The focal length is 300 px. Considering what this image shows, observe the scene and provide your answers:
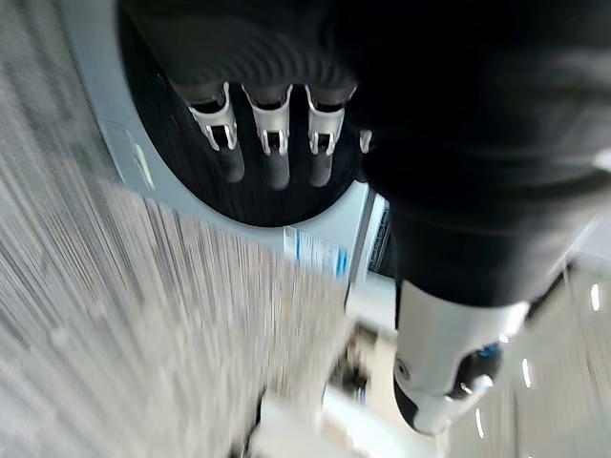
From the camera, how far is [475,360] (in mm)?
95

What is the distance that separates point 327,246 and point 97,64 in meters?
0.585

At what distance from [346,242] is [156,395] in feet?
3.529

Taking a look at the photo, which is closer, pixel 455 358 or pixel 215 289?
pixel 455 358

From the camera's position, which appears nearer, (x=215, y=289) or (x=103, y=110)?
(x=103, y=110)

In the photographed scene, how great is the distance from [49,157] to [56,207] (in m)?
0.106

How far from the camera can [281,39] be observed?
0.200 ft

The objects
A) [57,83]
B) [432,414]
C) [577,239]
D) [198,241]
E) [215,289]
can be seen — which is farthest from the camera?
[215,289]

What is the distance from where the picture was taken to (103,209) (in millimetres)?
723

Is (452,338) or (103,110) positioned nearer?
(452,338)

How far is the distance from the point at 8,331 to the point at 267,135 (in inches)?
32.13

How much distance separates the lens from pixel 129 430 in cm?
107.6

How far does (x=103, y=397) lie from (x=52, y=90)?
870 millimetres

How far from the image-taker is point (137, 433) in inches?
44.26

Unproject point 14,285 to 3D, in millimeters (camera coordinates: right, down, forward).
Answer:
(-626, 84, 614)

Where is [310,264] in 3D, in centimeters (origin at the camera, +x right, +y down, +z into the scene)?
(-0.6, 3.8, 59.4)

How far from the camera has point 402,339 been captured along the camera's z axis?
12.9cm

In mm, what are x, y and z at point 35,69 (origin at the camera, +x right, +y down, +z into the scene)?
(-495, -314, 518)

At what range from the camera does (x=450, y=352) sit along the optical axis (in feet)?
0.313

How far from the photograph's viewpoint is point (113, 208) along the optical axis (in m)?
0.743

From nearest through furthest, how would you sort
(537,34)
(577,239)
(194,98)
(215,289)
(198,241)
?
(537,34), (577,239), (194,98), (198,241), (215,289)

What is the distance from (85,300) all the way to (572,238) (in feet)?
3.156

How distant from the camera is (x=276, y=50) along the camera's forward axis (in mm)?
64
